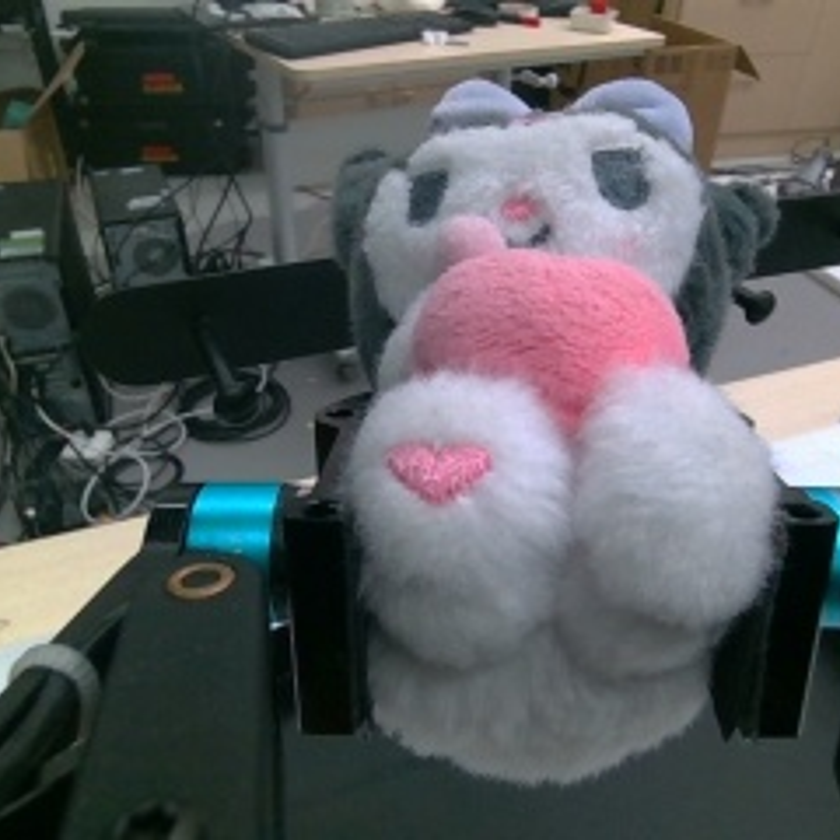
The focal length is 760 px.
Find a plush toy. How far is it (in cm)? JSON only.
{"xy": [561, 488], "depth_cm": 7.0}
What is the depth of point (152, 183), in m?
1.608
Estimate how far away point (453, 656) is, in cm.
7.3
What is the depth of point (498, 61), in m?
1.371
